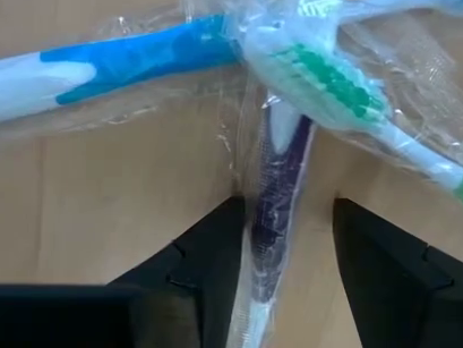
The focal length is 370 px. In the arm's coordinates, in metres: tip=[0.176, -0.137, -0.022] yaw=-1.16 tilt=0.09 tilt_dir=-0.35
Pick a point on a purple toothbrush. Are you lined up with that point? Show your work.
Purple toothbrush: pixel (276, 163)
Spot straight below the gripper: (286, 213)
Offset right in the picture ≈ -0.005 m
Offset up in the picture ≈ 0.019 m
Picture right, in the arm's axes = (cos(yaw), sin(yaw)) = (cos(-1.16), sin(-1.16)) = (0.399, -0.917)
Picture up, in the arm's axes = (-sin(yaw), cos(yaw)) = (0.917, 0.399)
Move = offset right · picture right + offset up · picture up = -0.005 · (0.399, -0.917) + 0.019 · (0.917, 0.399) = (0.015, 0.012) m
Target = tip + move = (0.176, -0.137) + (0.015, 0.012) = (0.191, -0.125) m
Distance to move = √(0.015² + 0.012²) = 0.019 m
Lined up (within 0.02 m)? 0.019 < 0.02, so yes
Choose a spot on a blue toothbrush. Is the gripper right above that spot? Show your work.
Blue toothbrush: pixel (113, 61)
Spot straight below the gripper: (286, 213)
Offset right in the picture ≈ -0.042 m
Offset up in the picture ≈ 0.044 m
Picture right, in the arm's axes = (cos(yaw), sin(yaw)) = (cos(-1.16), sin(-1.16)) = (0.399, -0.917)
Picture up, in the arm's axes = (-sin(yaw), cos(yaw)) = (0.917, 0.399)
Move = offset right · picture right + offset up · picture up = -0.042 · (0.399, -0.917) + 0.044 · (0.917, 0.399) = (0.024, 0.056) m
Target = tip + move = (0.176, -0.137) + (0.024, 0.056) = (0.200, -0.081) m
Distance to move = √(0.024² + 0.056²) = 0.061 m
Lined up (within 0.02 m)? 0.061 ≥ 0.02, so no
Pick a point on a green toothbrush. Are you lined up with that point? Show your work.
Green toothbrush: pixel (341, 90)
Spot straight below the gripper: (286, 213)
Offset right in the picture ≈ 0.007 m
Offset up in the picture ≈ 0.039 m
Picture right, in the arm's axes = (cos(yaw), sin(yaw)) = (cos(-1.16), sin(-1.16)) = (0.399, -0.917)
Picture up, in the arm's axes = (-sin(yaw), cos(yaw)) = (0.917, 0.399)
Move = offset right · picture right + offset up · picture up = 0.007 · (0.399, -0.917) + 0.039 · (0.917, 0.399) = (0.039, 0.009) m
Target = tip + move = (0.176, -0.137) + (0.039, 0.009) = (0.215, -0.128) m
Distance to move = √(0.039² + 0.009²) = 0.040 m
Lined up (within 0.02 m)? 0.040 ≥ 0.02, so no
